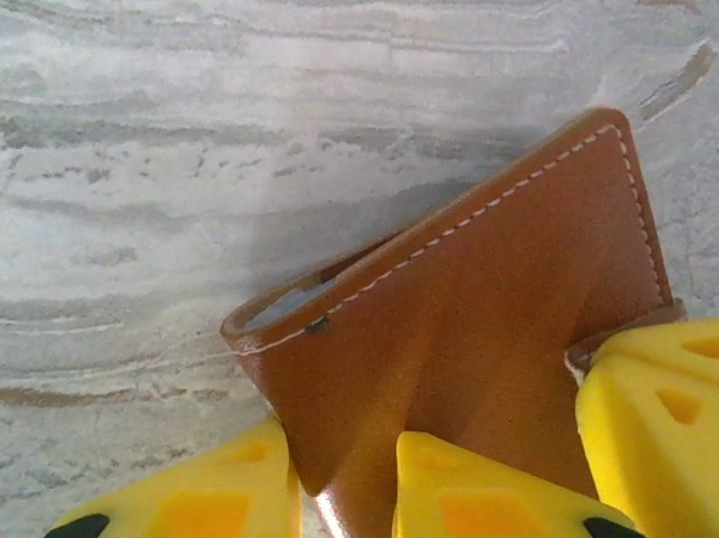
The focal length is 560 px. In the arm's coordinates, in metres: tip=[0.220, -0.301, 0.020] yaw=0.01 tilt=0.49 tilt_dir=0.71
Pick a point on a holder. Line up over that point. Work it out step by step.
Holder: at (484, 323)
Going straight down, the gripper lands at: (344, 462)
Gap right in the image ≈ 0.020 m
Gap up in the image ≈ 0.024 m
Image right, in the arm's axes = (cos(yaw), sin(yaw)) = (cos(0.01), sin(0.01)) = (1.000, 0.010)
Image up, in the arm's axes = (-sin(yaw), cos(yaw)) = (-0.010, 1.000)
Move = gap right × image right + gap up × image up = 0.020 × (1.000, 0.010) + 0.024 × (-0.010, 1.000) = (0.020, 0.024) m
New position = tip + move = (0.220, -0.301) + (0.020, 0.024) = (0.240, -0.277) m
Distance to move = √(0.020² + 0.024²) = 0.031 m
Lined up before the move (within 0.02 m)? 0.031 ≥ 0.02, so no
